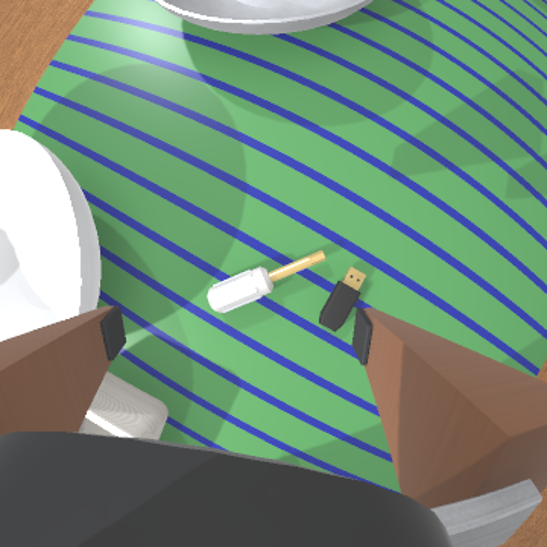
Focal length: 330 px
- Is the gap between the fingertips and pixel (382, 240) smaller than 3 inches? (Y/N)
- N.
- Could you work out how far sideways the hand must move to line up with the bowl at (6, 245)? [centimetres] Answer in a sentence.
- Seen from the wrist camera, the bowl at (6, 245) is offset from the fingertips by 22.0 centimetres to the left.
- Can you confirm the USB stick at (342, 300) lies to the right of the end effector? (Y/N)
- Y.
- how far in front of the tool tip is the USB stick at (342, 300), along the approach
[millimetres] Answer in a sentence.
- Measured along the approach axis, the fingertips are short of the USB stick at (342, 300) by 91 millimetres.
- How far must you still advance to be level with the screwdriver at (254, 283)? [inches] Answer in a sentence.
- Looking down the gripper's axis, the fingertips are behind the screwdriver at (254, 283) by 3.5 inches.
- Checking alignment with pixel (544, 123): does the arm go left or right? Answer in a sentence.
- Relative to the end effector, pixel (544, 123) falls on the right.
